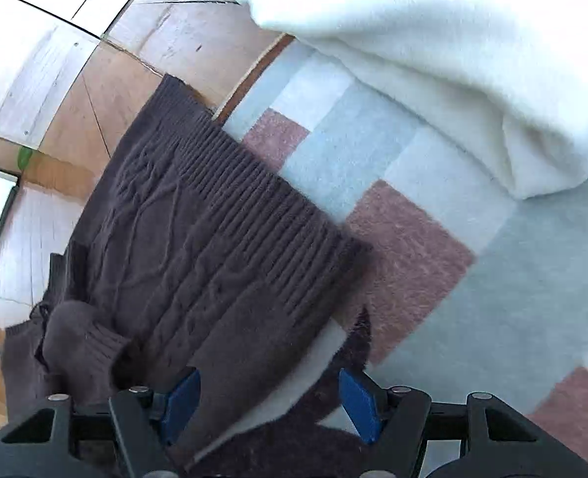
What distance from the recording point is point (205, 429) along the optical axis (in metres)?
0.201

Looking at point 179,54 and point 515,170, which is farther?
point 179,54

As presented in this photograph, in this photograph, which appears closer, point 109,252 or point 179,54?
point 109,252

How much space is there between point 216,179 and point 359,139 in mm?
117

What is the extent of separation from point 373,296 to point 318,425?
71mm

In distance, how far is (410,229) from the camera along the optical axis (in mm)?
172

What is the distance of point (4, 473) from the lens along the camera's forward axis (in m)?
0.040

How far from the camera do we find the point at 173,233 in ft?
0.937

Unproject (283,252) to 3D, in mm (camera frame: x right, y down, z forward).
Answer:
(-6, 8, 212)

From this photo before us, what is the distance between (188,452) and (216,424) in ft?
0.108

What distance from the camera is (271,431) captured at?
18.2 cm

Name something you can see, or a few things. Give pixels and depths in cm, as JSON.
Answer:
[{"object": "sweater", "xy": [200, 245], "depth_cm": 25.8}, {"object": "checked blanket", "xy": [521, 294], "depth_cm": 12.5}, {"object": "folded white garment", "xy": [472, 57], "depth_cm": 12.5}]

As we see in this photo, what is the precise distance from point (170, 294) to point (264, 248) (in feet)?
0.301

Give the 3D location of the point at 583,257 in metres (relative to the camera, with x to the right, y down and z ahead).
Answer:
(0.115, 0.002, 0.112)

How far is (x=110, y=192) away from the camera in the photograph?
401 mm

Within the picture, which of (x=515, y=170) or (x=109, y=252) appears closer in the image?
(x=515, y=170)

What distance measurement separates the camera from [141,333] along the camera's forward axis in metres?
0.273

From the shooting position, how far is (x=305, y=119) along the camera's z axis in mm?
244
